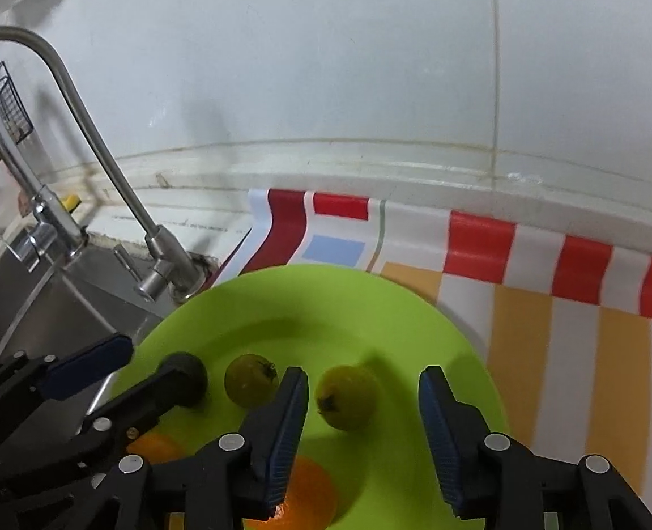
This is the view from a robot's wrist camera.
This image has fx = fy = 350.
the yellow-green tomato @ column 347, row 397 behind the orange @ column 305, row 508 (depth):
1.1 inches
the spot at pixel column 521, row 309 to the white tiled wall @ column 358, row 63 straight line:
6.7 inches
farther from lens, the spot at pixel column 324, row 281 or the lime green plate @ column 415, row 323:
the spot at pixel column 324, row 281
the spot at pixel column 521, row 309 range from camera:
6.9 inches
